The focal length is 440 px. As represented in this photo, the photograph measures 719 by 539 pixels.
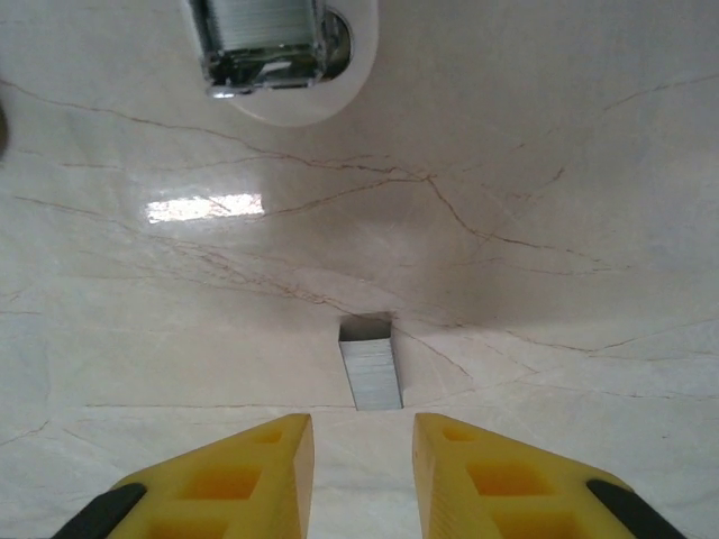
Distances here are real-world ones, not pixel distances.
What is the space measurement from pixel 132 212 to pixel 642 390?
0.132 meters

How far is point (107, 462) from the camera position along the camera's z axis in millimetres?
152

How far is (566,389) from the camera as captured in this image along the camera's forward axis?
11.7 cm

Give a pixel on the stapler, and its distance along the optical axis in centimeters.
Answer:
[271,46], 5.3 centimeters

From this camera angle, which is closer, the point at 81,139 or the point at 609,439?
the point at 81,139

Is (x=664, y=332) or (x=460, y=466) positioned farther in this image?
(x=664, y=332)

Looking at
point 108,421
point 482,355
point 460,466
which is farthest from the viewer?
point 108,421

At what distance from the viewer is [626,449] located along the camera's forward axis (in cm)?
13.2

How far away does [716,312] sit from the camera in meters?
0.099

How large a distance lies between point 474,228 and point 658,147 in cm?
3.4

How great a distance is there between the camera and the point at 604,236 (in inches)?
3.48

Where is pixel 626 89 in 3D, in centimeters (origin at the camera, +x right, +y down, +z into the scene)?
(4.5, -3.0, 7.2)

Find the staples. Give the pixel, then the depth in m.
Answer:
(371, 364), 0.111 m

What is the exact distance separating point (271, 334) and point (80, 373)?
0.196 ft

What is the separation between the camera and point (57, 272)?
0.102 m

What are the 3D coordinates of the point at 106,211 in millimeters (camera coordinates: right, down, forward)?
(-52, -12, 91)

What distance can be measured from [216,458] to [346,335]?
0.148 ft

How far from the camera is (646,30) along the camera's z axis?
6.7 centimetres

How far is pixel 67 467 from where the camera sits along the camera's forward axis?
0.157 metres
